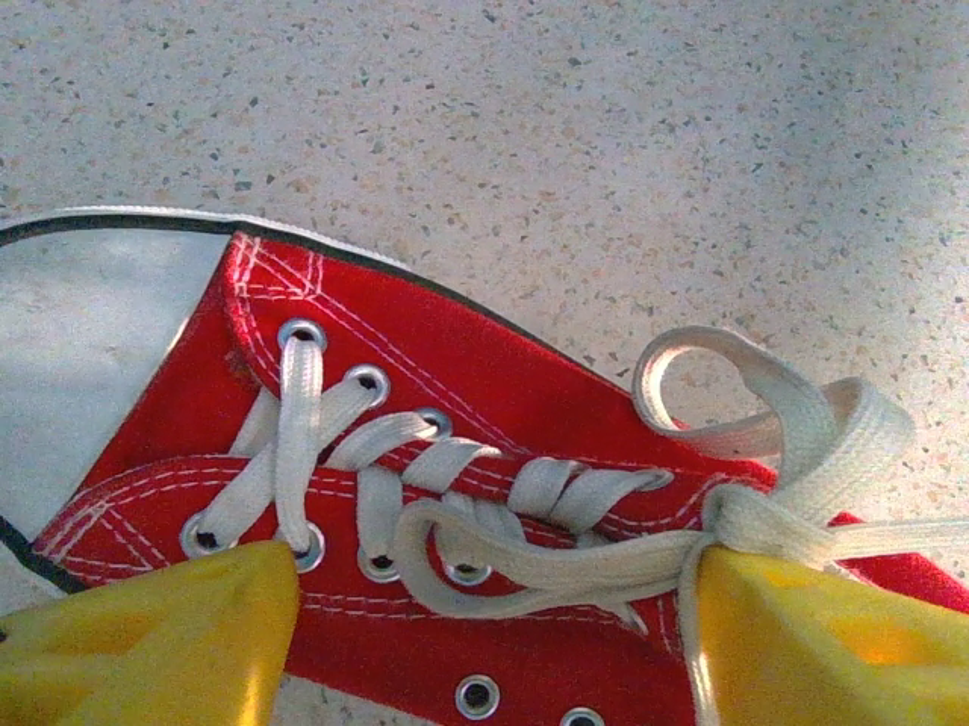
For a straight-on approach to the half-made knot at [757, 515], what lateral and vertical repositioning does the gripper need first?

3.8 cm to the right, 1.5 cm up

